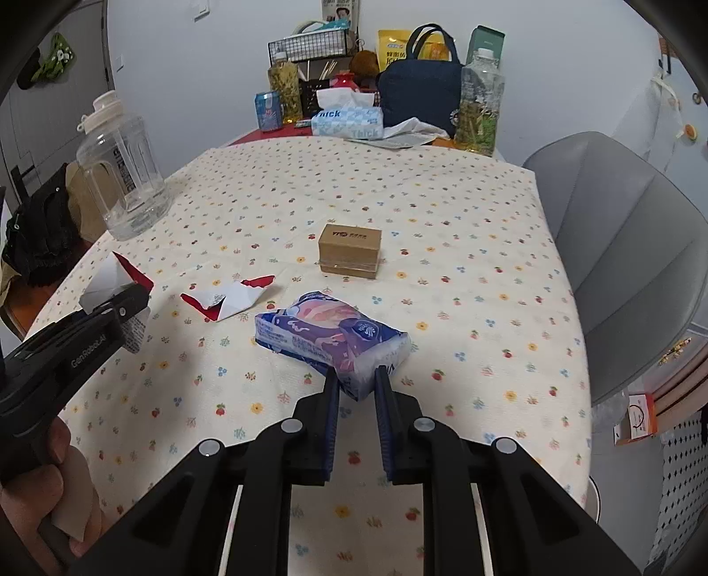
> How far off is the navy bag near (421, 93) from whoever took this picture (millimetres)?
about 438 millimetres
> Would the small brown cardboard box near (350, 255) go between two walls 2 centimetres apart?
no
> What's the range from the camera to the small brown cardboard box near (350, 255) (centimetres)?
about 20.3 centimetres
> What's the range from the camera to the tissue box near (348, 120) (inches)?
about 17.0 inches
